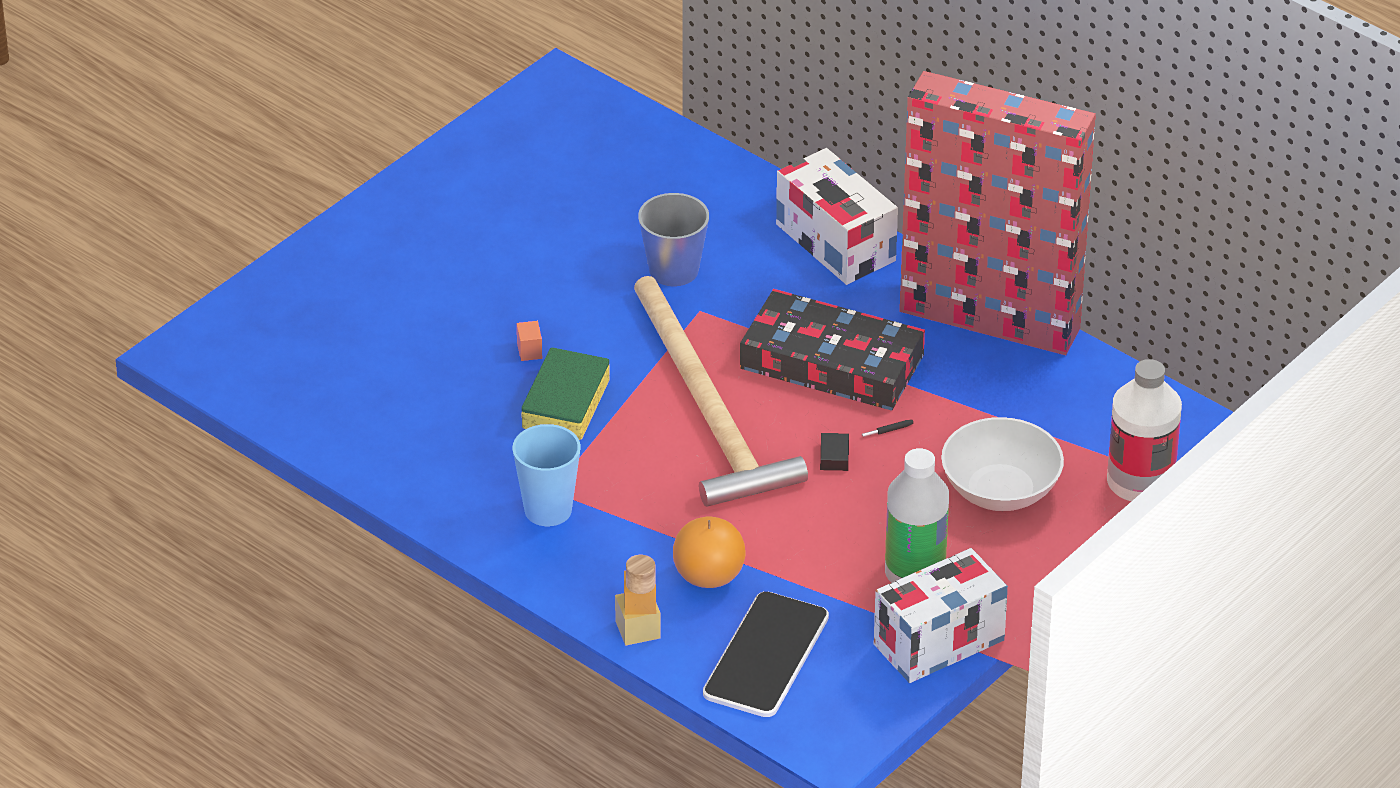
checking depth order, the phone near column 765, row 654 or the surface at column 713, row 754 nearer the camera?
The phone near column 765, row 654.

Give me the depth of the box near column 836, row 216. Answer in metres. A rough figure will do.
5.2 m.

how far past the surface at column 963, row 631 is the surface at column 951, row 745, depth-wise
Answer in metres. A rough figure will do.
0.9 m.

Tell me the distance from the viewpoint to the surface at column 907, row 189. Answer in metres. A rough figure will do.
5.1 m.

